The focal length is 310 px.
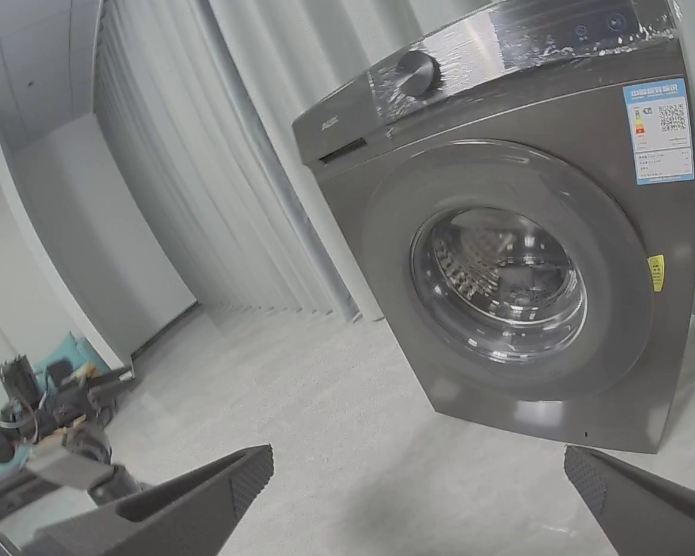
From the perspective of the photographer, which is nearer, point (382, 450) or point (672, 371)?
point (672, 371)

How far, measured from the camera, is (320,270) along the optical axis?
1482mm

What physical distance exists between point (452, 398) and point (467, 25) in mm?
765

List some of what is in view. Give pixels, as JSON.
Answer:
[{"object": "machine", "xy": [518, 219]}]

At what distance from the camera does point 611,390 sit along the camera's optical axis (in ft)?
1.286

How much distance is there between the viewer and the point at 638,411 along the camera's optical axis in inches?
14.48

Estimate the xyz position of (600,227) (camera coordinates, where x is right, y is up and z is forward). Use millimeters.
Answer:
(291, 63, 283)

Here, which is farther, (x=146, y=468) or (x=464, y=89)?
(x=146, y=468)

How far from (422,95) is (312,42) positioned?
2.449ft

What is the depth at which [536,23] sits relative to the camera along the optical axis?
22.8cm

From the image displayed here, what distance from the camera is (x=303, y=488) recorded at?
0.841 metres

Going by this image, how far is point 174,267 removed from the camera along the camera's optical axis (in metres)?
3.540

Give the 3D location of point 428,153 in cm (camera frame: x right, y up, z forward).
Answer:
(10.2, 16.6, 38.3)

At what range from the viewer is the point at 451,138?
37.0 centimetres

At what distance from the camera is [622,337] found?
0.306 metres

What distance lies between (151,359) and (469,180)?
3700mm

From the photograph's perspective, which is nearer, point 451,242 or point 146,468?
point 451,242

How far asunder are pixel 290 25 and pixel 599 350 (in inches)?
49.42
